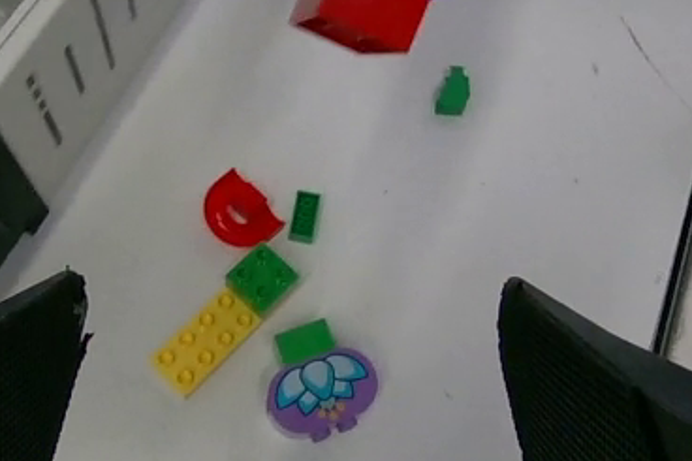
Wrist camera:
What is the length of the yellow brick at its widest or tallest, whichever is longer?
6.6 cm

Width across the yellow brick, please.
3.0 cm

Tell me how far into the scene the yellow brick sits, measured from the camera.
43.9 cm

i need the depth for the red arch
47.1 cm

